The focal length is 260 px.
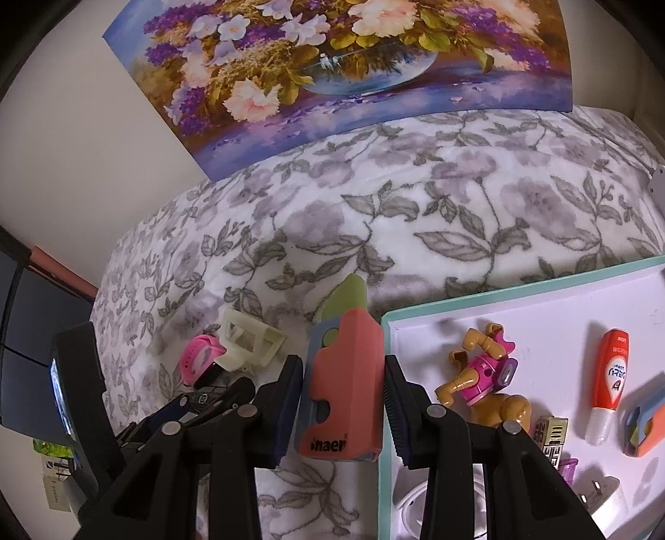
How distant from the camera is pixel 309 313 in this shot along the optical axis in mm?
208

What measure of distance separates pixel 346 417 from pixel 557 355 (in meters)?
0.146

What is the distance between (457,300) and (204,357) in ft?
0.791

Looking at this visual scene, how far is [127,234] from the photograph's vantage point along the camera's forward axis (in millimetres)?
565

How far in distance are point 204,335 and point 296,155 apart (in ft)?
0.847

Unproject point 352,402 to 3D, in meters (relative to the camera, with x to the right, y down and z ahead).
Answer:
(0.007, 0.051, 0.090)

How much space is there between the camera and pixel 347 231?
0.231 meters

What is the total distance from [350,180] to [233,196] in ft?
0.617

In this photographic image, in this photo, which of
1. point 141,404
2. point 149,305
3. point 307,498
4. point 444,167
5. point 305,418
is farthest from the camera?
point 149,305

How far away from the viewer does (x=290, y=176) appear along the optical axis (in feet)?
1.033

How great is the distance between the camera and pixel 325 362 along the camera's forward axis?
0.362 ft

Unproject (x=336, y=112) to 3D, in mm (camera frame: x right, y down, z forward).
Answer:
(4, -209, 299)

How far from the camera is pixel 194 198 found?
0.421 meters

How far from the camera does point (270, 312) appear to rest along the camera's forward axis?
22.5cm

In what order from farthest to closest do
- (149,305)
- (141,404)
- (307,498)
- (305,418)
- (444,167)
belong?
(149,305) > (141,404) > (444,167) > (307,498) > (305,418)

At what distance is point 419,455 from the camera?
5.7cm

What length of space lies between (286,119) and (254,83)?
7.2cm

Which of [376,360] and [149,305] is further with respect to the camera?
[149,305]

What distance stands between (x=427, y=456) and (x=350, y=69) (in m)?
0.354

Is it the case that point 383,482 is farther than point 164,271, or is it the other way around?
point 164,271

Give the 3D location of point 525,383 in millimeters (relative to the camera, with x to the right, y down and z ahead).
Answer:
(122, 68, 119)

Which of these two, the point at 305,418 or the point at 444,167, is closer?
the point at 305,418

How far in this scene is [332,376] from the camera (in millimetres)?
103
